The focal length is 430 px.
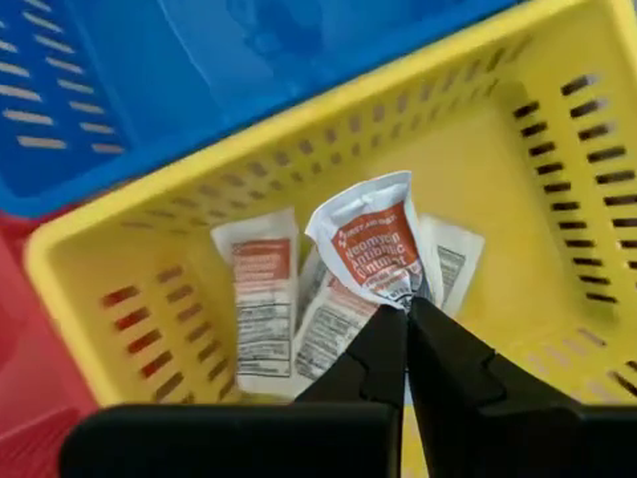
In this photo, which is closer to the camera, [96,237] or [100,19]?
[96,237]

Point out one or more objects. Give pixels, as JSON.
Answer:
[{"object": "white packet", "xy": [365, 246]}]

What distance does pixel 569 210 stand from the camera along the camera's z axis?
136mm

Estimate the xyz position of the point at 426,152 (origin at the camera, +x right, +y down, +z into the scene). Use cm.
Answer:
(3.8, -3.1, 14.9)

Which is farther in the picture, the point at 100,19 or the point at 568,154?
the point at 100,19

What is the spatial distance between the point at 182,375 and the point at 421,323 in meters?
0.077

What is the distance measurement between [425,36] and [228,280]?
0.102 metres

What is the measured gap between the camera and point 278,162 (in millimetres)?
115

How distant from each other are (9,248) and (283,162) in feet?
0.217

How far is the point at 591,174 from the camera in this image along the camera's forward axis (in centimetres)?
12.0

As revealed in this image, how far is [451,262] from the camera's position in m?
0.146

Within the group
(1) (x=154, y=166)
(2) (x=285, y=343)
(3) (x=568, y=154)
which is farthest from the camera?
(2) (x=285, y=343)

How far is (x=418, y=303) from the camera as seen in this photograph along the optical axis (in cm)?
9.9

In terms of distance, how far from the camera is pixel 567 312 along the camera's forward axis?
0.149 m

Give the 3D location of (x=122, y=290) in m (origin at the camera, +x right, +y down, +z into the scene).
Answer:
(-0.053, 0.014, 0.121)

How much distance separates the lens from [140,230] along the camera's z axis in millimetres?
122

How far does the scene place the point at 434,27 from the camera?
3.73 inches
